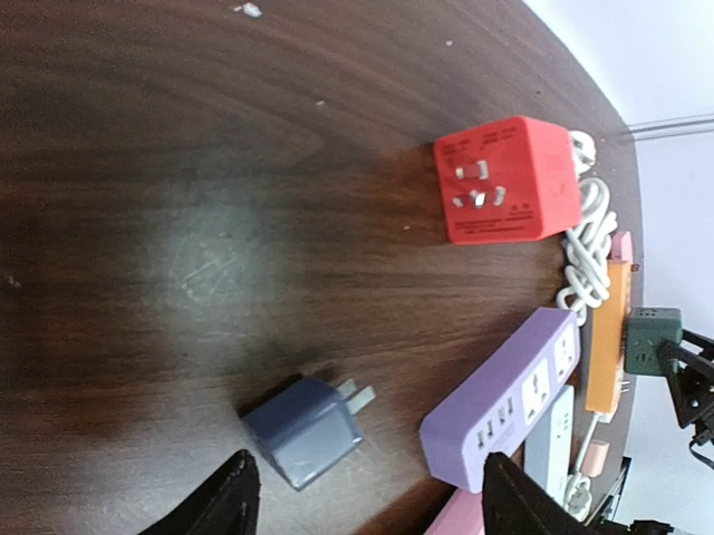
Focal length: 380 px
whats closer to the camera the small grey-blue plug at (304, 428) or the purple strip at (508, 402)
small grey-blue plug
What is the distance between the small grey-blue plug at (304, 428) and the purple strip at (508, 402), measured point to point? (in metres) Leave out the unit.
0.130
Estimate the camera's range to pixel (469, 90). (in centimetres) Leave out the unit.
22.3
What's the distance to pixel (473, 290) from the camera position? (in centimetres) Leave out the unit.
22.2
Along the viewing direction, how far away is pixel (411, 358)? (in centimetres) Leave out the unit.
19.0
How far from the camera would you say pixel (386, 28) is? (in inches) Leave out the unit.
7.0
